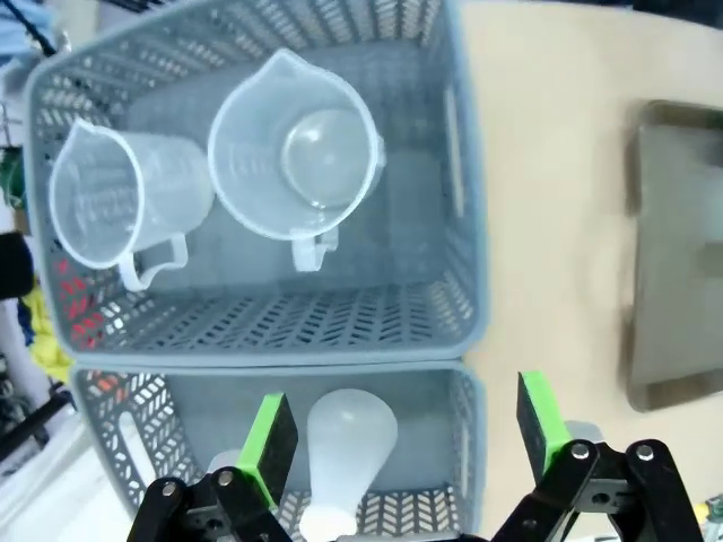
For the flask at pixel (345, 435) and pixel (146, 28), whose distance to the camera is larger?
flask at pixel (345, 435)

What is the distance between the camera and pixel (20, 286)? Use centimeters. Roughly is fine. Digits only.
101

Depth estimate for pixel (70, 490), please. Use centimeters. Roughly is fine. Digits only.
107

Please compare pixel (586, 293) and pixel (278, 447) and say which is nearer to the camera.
pixel (278, 447)

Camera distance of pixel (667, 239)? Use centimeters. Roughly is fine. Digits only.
30

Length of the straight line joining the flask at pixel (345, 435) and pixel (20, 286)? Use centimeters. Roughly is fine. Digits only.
132

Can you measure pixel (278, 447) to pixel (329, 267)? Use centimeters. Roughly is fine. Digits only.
23

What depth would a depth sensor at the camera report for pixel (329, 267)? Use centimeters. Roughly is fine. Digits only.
34

